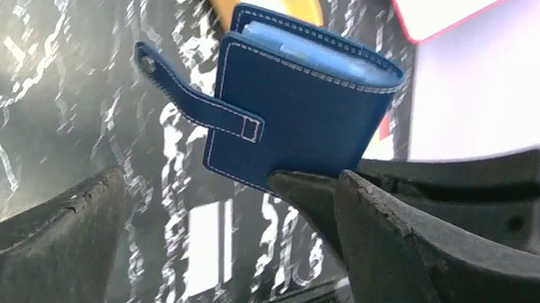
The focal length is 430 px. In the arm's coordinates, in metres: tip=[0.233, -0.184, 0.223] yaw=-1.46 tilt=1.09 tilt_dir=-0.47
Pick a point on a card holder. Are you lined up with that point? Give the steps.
Card holder: at (290, 117)
Spot straight below the gripper: (9, 143)
Error right in the image ≈ 0.050 m
Error up in the image ≈ 0.021 m
Image right, in the arm's axes = (cos(yaw), sin(yaw)) = (cos(-1.46), sin(-1.46)) = (0.111, -0.994)
Image up, in the arm's axes = (-sin(yaw), cos(yaw)) = (0.994, 0.111)
Move = error right * image right + error up * image up = 0.050 * (0.111, -0.994) + 0.021 * (0.994, 0.111) = (0.026, -0.047) m
New position = tip + move = (0.233, -0.184) + (0.026, -0.047) = (0.259, -0.231) m
Length of the move = sqrt(0.026^2 + (-0.047)^2) = 0.054 m
Lined up (within 0.02 m)? 0.054 >= 0.02, so no
